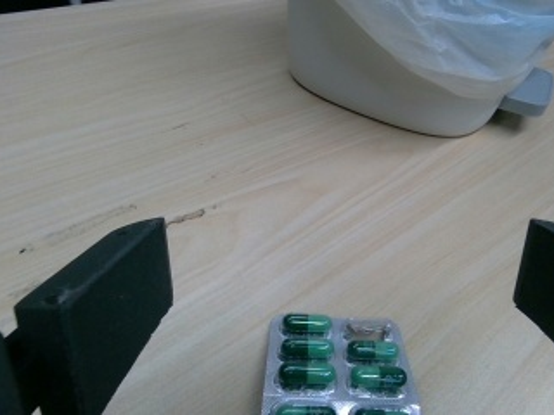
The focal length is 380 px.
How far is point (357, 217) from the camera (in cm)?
22.0
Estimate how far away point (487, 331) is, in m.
0.18
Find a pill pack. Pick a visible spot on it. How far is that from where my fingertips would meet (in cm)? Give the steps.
Where the fingertips would meet: pixel (342, 232), depth ≈ 11.4 cm
Pill pack: pixel (338, 372), depth ≈ 14.7 cm
Forward = object depth − fingertip depth = 14.7 − 11.4 = 3.3 cm
Right of the fingertips ≈ 0.2 cm
Down from the fingertips ≈ 5.7 cm
Distance = √(forward² + right² + down²) = √(3.3² + 0.2² + 5.7²) = 6.6 cm
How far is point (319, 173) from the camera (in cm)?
24.0
